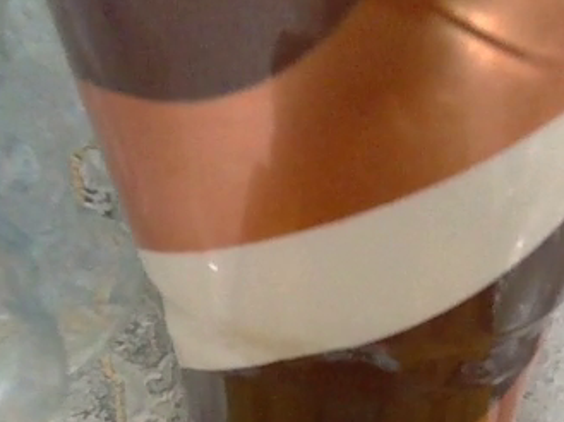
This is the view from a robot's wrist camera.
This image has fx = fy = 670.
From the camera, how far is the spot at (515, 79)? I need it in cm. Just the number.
4.6
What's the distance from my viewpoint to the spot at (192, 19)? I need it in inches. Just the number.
1.9
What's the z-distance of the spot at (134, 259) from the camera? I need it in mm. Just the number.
99
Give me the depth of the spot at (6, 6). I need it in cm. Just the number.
9.6
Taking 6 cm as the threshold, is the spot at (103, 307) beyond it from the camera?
Yes.
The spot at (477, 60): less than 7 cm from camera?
Yes.
